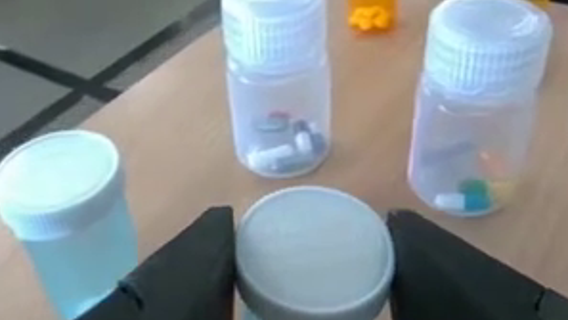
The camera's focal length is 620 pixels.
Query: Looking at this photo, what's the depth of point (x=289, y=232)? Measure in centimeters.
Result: 10.3 cm
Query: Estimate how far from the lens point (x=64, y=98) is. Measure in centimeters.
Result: 190.4 cm
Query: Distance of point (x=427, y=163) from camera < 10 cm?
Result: No
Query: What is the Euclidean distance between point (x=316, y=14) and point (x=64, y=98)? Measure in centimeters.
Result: 186.5 cm
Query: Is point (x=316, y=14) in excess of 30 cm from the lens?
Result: No
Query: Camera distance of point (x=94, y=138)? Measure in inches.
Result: 5.2 in
